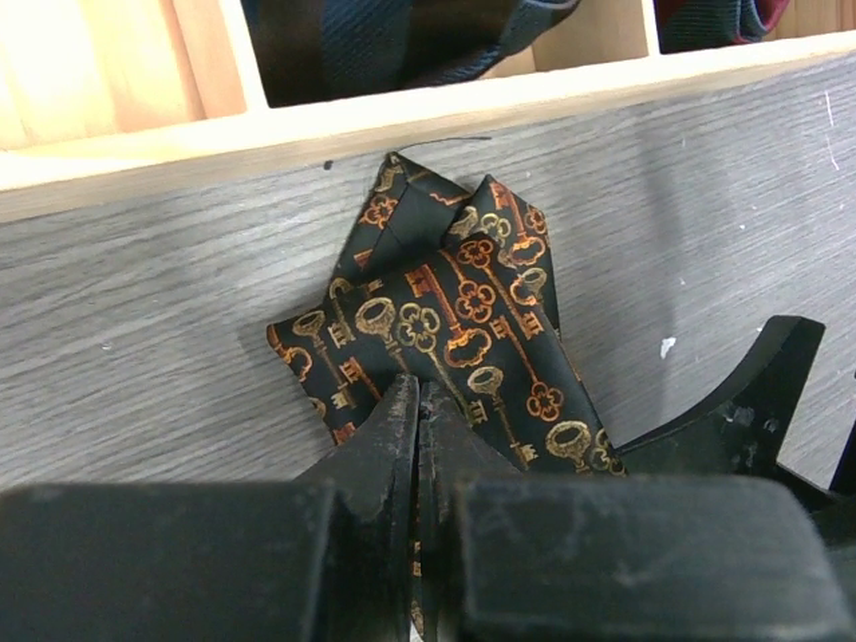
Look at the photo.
The left/right displacement of the pale wooden divided tray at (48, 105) relative to the tool tip is 8.2 centimetres left.
The pale wooden divided tray sits 12.8 centimetres from the camera.
